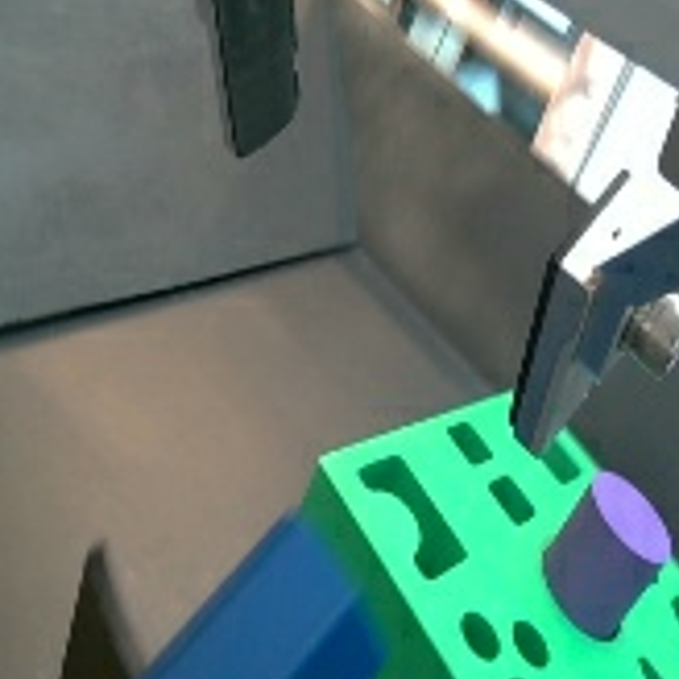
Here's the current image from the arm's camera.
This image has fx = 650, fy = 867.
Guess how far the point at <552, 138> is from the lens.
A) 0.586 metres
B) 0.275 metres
A) 0.586 metres
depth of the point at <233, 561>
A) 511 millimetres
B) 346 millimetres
B) 346 millimetres
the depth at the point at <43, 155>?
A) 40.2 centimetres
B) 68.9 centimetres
A) 40.2 centimetres
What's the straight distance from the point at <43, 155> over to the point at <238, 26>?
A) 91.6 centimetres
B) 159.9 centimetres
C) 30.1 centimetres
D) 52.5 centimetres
C) 30.1 centimetres
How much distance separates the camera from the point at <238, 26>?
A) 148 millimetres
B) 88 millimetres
A) 148 millimetres
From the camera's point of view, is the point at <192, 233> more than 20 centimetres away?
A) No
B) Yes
B) Yes
